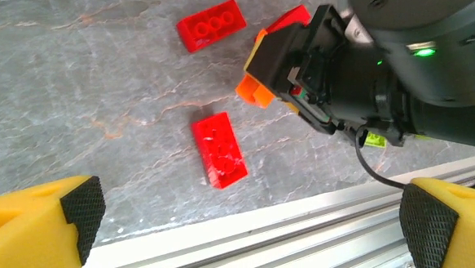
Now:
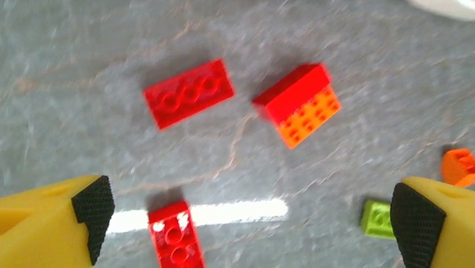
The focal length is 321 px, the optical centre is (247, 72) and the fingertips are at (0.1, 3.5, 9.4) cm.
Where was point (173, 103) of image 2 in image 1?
[204, 30]
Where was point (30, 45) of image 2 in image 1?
out of view
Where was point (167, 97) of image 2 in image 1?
[199, 25]
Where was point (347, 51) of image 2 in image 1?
[314, 5]
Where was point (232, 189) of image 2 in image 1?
[250, 108]
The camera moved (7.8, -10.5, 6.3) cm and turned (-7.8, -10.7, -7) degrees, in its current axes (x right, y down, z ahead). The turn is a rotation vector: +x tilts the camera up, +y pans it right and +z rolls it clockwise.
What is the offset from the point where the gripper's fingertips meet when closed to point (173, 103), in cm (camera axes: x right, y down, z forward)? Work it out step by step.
Same point in image 1: (204, 30)
Lens distortion: small
Without the rotation = (204, 30) rotated by (7.8, 10.7, 7) degrees = (272, -17)
Disparity in y = -17 - 103 = -120 px
Pixels from centre = -17 - 72 = -89 px
Depth = (focal length × move down - pixels from centre × move ahead) / disparity = (321 × (-10.5) - (-89) × 6.3) / (-120) = (-3370.5 - (-560.7)) / (-120) = -2809.8 / (-120) = 23.4 cm
Right of the camera = (x - centre x) × depth / focal length = (173 - 247) × 23.4 / 321 = -5.4 cm
Down from the camera = (y - centre y) × depth / focal length = (103 - 72) × 23.4 / 321 = 2.3 cm
Offset = (right, down, depth) - fingertips = (-5.4, 2.3, 23.4) - (0.1, 3.5, 9.4) = (-5.5, -1.2, 14.0) cm
Is that point where the fingertips would close? no
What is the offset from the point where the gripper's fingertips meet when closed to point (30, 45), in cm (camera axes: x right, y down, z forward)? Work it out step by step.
Same point in image 1: out of view, so can't triangulate
Depth by eye ≈ 22.2 cm
Right of the camera ≈ -15.2 cm
Down from the camera ≈ -1.9 cm
Offset = (right, down, depth) - fingertips = (-15.2, -1.9, 22.2) - (0.1, 3.5, 9.4) = (-15.3, -5.4, 12.8) cm
Is that point where the fingertips would close? no
